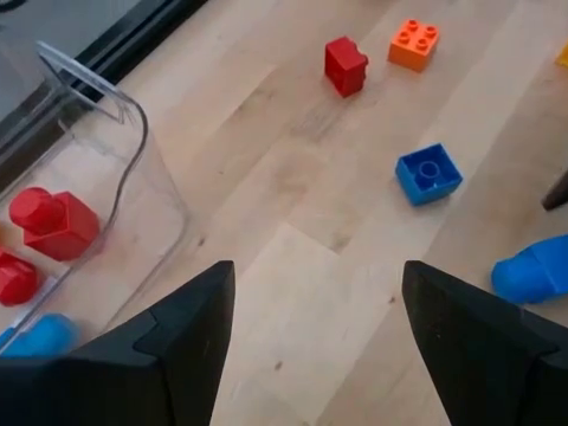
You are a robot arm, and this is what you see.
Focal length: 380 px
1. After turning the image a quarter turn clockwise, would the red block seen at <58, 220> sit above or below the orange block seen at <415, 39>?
above
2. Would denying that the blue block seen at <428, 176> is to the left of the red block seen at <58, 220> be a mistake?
no
